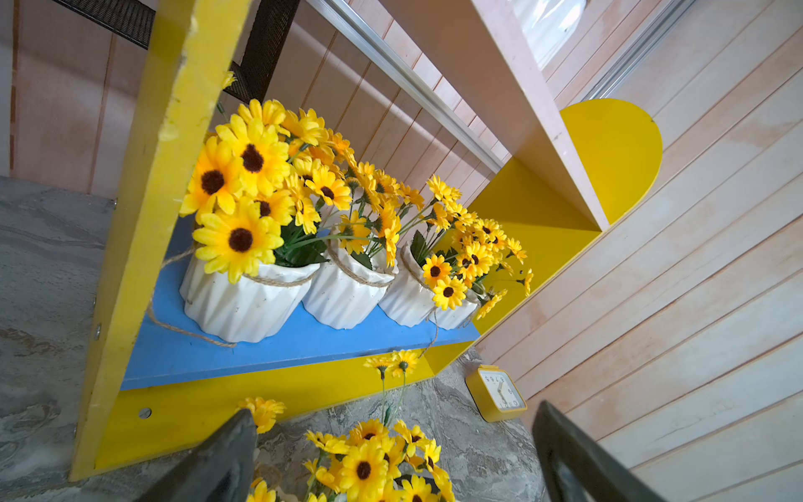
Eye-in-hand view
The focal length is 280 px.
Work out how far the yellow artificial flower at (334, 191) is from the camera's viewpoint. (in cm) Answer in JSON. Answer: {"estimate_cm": 20.8}
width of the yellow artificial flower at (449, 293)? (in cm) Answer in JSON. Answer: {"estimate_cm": 3.4}
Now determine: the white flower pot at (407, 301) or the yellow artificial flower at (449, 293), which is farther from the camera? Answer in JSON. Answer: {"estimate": "white flower pot"}
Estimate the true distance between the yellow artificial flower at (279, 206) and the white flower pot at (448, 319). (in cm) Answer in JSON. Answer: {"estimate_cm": 32.8}
